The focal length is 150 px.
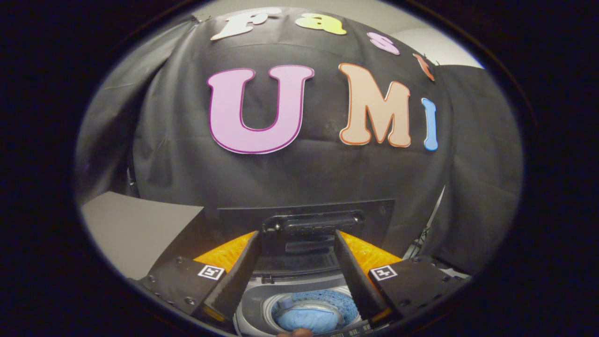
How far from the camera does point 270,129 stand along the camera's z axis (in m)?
0.40

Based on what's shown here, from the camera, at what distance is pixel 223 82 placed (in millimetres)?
338

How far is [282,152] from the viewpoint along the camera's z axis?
42.5cm

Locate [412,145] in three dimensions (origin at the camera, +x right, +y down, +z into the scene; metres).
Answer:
(0.430, -0.130, 0.484)

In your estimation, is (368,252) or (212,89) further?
(212,89)

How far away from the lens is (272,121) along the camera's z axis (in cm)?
39.7

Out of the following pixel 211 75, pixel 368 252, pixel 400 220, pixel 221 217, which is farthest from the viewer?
pixel 400 220

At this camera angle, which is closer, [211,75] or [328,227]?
[328,227]

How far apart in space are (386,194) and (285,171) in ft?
1.28

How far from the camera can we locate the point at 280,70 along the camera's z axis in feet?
1.16

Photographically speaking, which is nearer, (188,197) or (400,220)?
(188,197)

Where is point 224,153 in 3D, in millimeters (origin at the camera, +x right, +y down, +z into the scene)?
(-227, -71, 400)

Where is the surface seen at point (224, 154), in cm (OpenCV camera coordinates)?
(-22.6, -6.6, 40.1)

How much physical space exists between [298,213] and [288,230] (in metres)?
0.04

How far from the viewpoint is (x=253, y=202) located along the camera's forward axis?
1.477 feet

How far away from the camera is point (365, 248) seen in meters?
0.11

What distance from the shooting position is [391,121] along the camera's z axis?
0.45 meters

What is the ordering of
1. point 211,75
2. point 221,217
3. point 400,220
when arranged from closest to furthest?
point 221,217, point 211,75, point 400,220

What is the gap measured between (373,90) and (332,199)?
454 mm

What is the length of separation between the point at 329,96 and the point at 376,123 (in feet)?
0.60

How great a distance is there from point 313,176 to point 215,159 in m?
0.30

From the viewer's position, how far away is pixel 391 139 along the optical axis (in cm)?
46.0

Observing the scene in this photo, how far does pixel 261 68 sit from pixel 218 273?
526 millimetres
